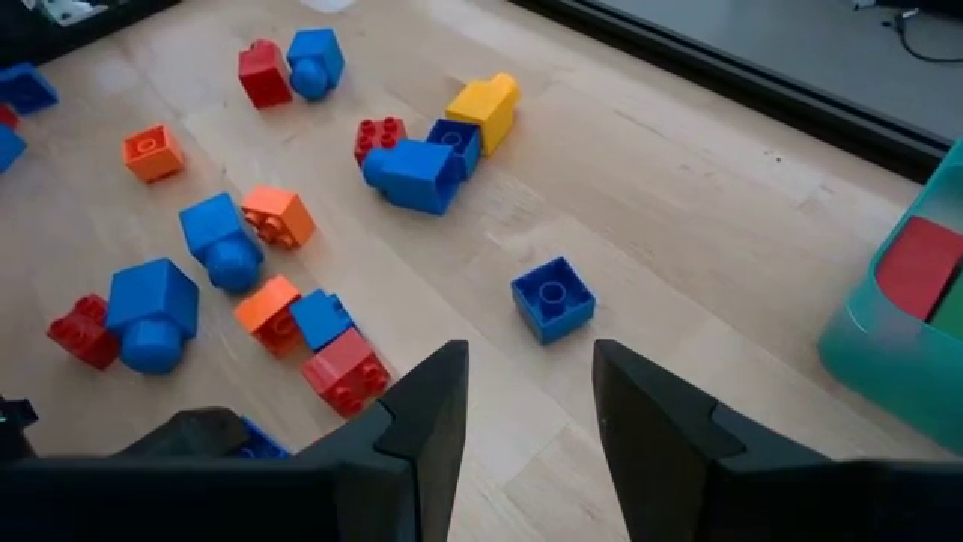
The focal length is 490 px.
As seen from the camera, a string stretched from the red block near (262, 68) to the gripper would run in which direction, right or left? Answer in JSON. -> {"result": "right"}
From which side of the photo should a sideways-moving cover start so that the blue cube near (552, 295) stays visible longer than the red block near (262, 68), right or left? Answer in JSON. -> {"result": "left"}
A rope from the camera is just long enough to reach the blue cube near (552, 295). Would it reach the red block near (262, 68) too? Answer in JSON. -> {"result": "no"}
